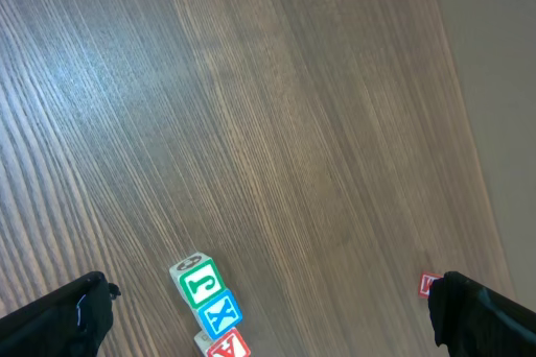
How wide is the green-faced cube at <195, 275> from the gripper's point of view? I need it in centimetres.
About 3.2 centimetres
